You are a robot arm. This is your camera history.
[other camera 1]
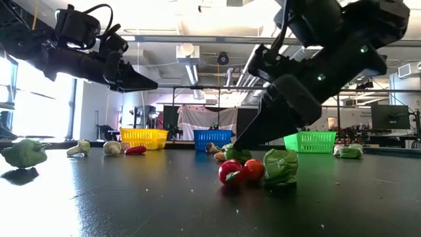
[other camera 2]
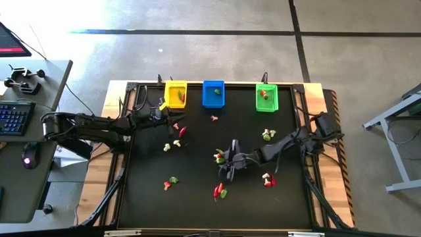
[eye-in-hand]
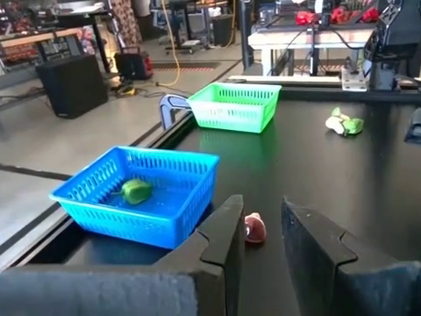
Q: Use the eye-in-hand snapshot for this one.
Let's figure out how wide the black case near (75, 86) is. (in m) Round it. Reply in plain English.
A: Maybe 0.6 m.
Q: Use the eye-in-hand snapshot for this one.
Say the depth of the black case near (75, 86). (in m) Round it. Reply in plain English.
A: 3.2 m.
